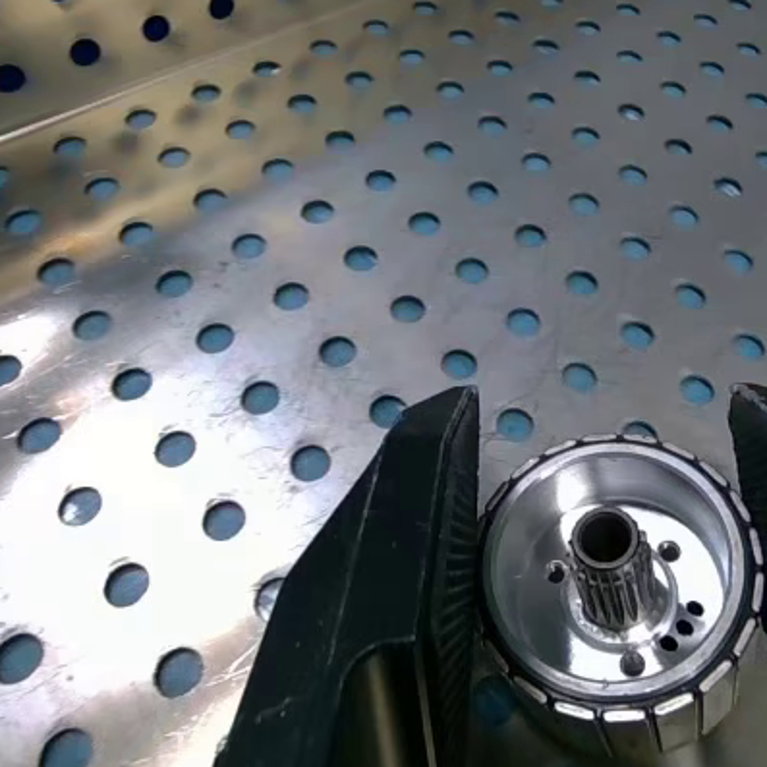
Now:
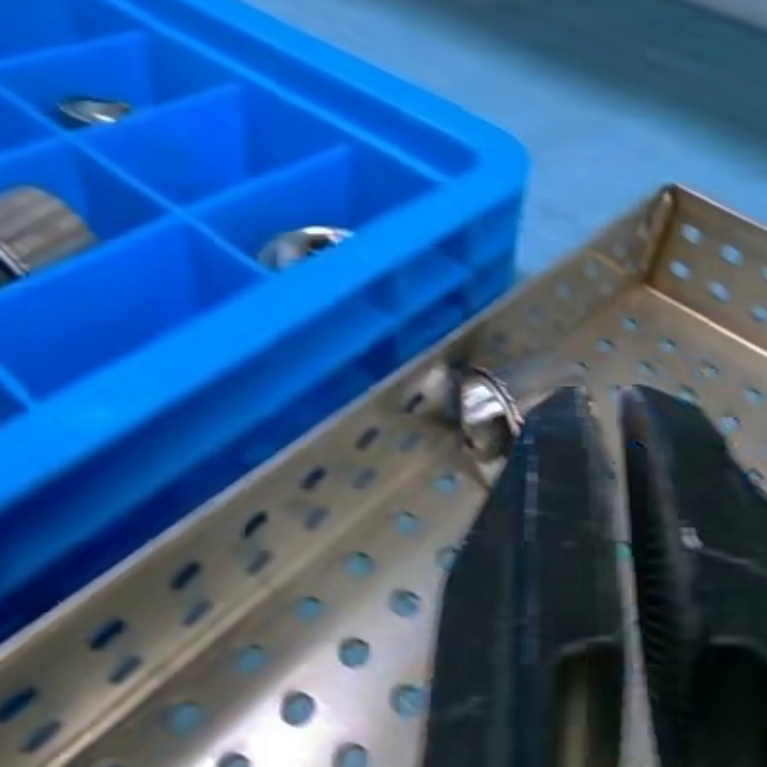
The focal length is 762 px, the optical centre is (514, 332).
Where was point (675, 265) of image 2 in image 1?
out of view
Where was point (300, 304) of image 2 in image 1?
out of view
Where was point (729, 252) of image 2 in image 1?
out of view
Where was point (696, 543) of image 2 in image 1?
on the gripper
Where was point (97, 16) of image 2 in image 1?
out of view
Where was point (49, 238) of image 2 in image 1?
out of view
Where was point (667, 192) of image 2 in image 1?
out of view
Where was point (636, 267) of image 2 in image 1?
out of view
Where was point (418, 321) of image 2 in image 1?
out of view
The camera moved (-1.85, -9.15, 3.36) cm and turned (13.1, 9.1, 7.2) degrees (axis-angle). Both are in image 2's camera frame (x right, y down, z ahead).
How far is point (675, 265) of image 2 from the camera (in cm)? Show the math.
Same point in image 1: out of view, so can't triangulate
Depth ≈ 25.9 cm
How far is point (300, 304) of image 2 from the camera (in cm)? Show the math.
Same point in image 1: out of view, so can't triangulate
Depth ≈ 15.1 cm
